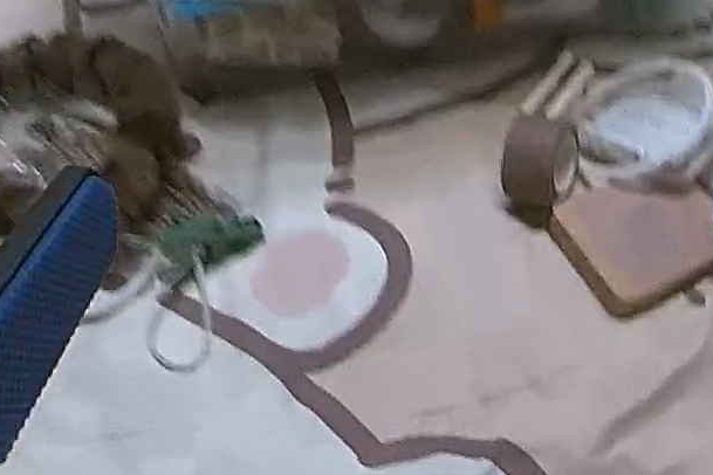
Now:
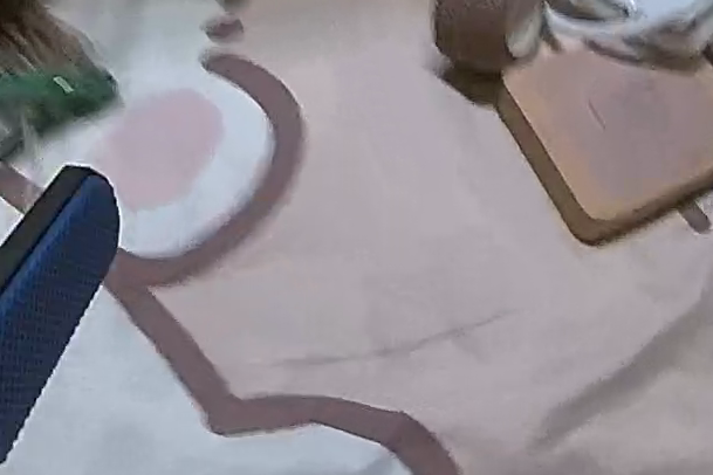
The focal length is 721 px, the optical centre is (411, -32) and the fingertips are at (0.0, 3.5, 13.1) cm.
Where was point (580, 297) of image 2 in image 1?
[617, 353]
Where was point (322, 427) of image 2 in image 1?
[444, 455]
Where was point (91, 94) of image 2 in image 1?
[245, 235]
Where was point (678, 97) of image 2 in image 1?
[678, 213]
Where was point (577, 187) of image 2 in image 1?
[610, 279]
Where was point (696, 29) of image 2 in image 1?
[688, 165]
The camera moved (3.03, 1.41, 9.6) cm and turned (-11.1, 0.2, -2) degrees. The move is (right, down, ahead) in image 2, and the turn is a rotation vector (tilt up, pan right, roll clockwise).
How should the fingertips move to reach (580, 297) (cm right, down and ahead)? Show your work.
In image 1: (617, 353)
Lens distortion: too large to triangulate
Estimated depth ≈ 19.0 cm
Right of the camera ≈ 4.9 cm
Down from the camera ≈ 9.6 cm
Offset = (right, down, depth) - fingertips = (4.9, 9.6, 19.0) - (0.0, 3.5, 13.1) = (4.9, 6.1, 5.9) cm
Between the fingers? no
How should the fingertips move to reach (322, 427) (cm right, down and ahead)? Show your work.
In image 1: (444, 455)
Lens distortion: too large to triangulate
Estimated depth ≈ 16.6 cm
Right of the camera ≈ -2.4 cm
Down from the camera ≈ 12.5 cm
Offset = (right, down, depth) - fingertips = (-2.4, 12.5, 16.6) - (0.0, 3.5, 13.1) = (-2.4, 9.0, 3.5) cm
Between the fingers? no
